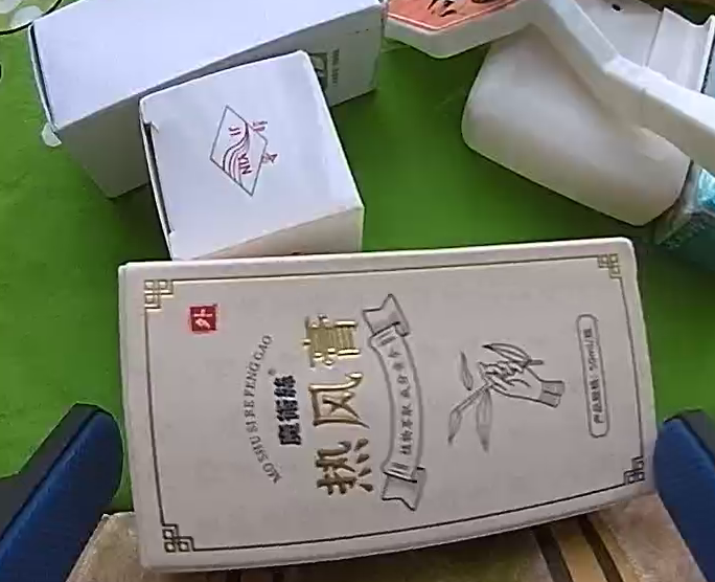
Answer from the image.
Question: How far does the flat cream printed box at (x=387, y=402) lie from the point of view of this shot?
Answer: About 10.9 centimetres from the camera.

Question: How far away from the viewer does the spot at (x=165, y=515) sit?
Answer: It's about 10.1 centimetres away.

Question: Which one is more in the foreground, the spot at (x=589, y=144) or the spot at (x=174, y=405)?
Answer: Should be the spot at (x=174, y=405).

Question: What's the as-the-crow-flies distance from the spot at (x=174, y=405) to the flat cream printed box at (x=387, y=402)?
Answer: approx 3.6 centimetres

